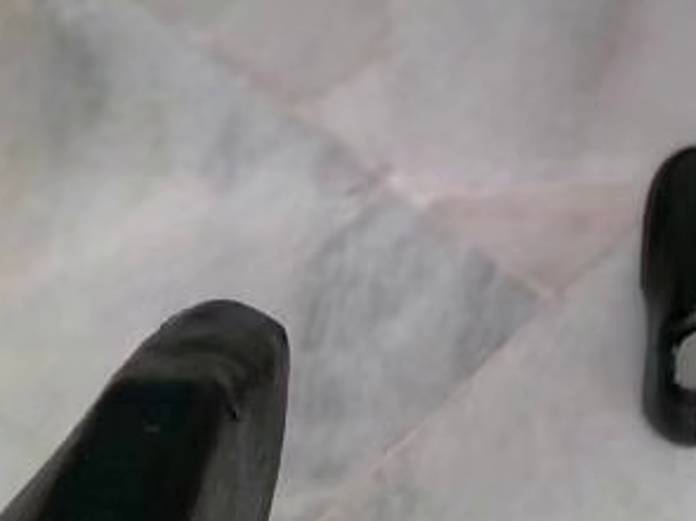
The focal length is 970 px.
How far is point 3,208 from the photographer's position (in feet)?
2.342

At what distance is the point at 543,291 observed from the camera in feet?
2.091

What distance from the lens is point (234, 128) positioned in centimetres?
67.5

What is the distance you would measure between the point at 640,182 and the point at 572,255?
0.067 m

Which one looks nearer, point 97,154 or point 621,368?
point 621,368

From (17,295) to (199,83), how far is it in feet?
0.669

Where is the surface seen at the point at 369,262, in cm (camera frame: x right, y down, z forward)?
(1.6, 0.3, 66.0)

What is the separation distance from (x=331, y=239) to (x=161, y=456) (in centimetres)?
59.7

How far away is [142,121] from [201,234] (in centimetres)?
8.9

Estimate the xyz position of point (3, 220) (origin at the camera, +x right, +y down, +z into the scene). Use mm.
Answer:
(-245, -28, 714)

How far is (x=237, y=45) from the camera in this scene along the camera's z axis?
67.2 cm

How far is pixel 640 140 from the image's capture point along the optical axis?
2.035ft

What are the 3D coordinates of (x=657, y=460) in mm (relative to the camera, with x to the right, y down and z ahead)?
(210, 137, 627)

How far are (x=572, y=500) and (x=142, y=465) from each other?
2.021 ft

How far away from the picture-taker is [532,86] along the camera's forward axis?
633 millimetres

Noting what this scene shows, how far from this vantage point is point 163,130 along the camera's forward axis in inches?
27.00

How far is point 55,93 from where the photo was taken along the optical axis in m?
0.701

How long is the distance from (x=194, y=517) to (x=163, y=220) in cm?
63.6

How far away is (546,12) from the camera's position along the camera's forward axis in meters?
0.629
